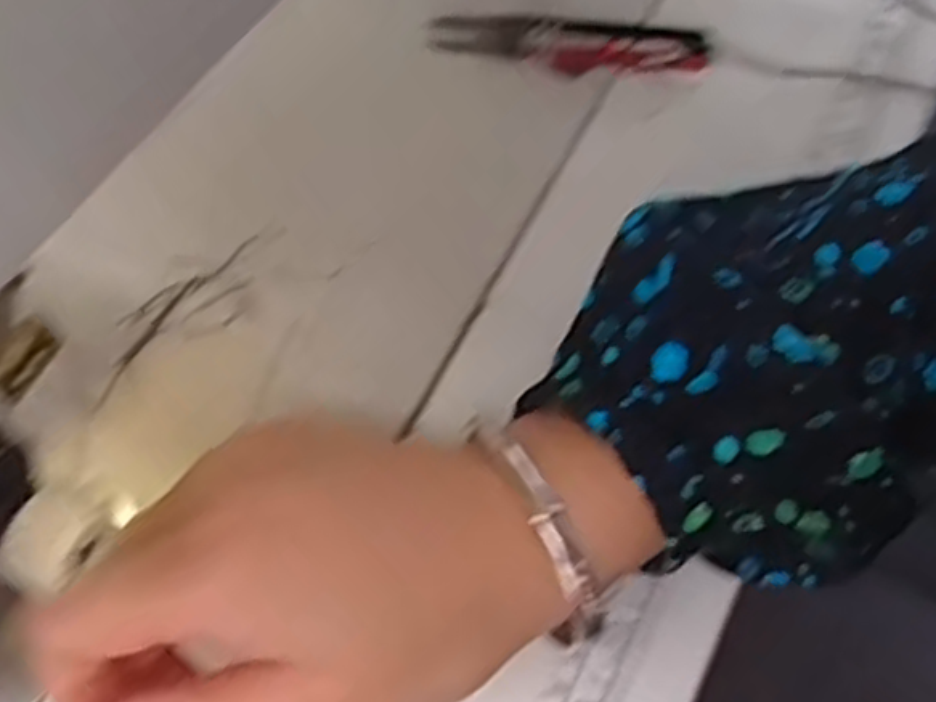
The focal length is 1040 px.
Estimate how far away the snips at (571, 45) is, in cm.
39.8
